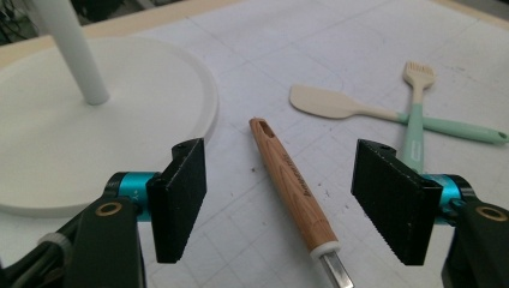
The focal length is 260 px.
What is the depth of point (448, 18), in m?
0.42
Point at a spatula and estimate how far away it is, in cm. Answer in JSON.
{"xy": [325, 103], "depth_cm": 25.9}
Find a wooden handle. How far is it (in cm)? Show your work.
Location: (295, 195)
Opposite edges: (277, 188), (301, 176)
Size in the image = √((301 − 277)² + (188 − 176)²) = 27 px
Physical size ≈ 1.8 cm
Depth = focal length × physical size ÷ size in the image = 260 × 1.8 ÷ 27 = 17.3 cm
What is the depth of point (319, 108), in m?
0.25
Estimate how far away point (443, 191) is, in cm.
7.3
